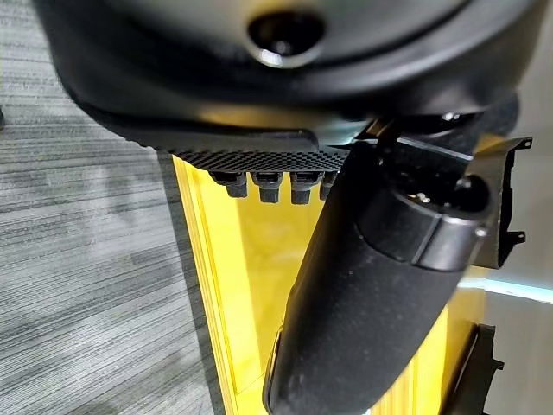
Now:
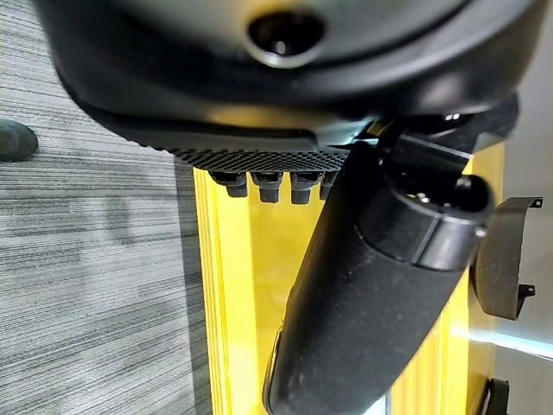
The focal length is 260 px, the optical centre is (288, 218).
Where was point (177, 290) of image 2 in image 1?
[171, 256]
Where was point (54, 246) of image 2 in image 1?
[38, 221]
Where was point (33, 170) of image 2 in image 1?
[2, 143]
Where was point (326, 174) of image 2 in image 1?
on the gripper
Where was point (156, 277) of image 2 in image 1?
[149, 245]
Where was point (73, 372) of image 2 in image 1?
[80, 337]
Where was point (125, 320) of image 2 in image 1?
[123, 287]
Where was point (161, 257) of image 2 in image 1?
[151, 224]
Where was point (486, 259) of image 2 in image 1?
hidden
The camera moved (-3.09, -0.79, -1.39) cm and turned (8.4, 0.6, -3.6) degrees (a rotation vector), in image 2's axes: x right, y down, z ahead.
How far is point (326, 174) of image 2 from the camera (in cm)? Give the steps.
In image 1: it moves with the camera, so can't triangulate
Estimated depth ≈ 14.3 cm
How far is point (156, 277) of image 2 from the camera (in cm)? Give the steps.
In image 1: (149, 245)
Lens distortion: small
With the camera's turn undone = (149, 245) rotated by (-8.4, -0.6, 3.6) degrees = (139, 275)
Shift in x = 139 − 156 = -17 px
Pixels from centre = 139 − 288 = -149 px
Depth = (focal length × move right − pixels from centre × move ahead) / shift = (260 × (-3.09) − (-149) × (-1.39)) / (-17) = (-803.4 − 207.11) / (-17) = -1010.51 / (-17) = 59.4 cm
